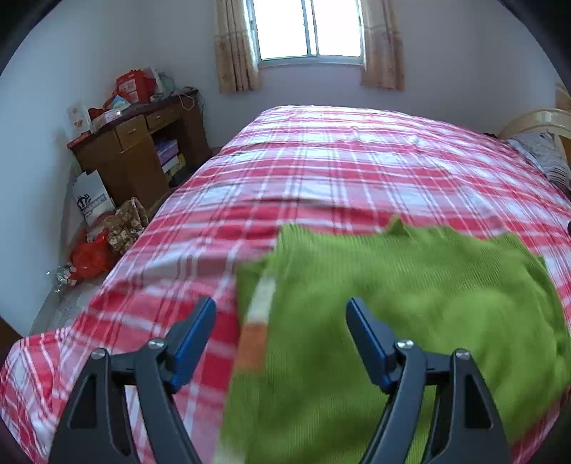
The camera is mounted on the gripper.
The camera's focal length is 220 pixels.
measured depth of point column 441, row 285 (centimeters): 18.4
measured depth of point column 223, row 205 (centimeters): 31.8
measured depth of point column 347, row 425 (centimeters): 9.9
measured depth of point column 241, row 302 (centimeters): 17.7
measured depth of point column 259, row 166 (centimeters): 41.2
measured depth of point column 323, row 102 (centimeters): 162.9
